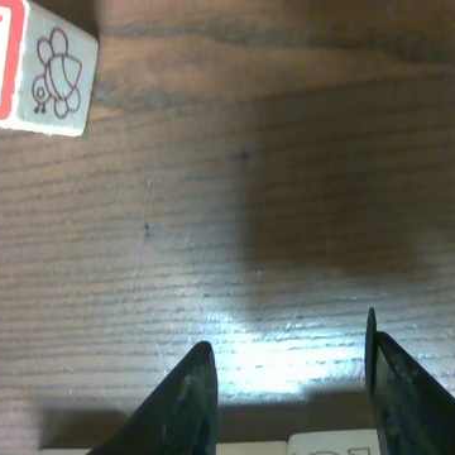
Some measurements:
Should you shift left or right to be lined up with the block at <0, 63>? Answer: left
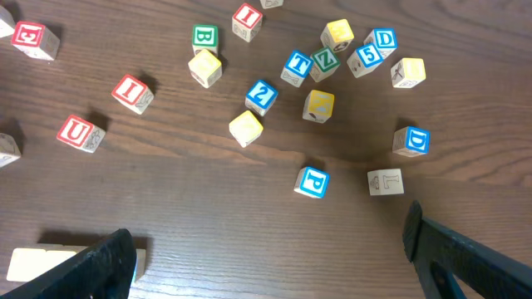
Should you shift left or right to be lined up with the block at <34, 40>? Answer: left
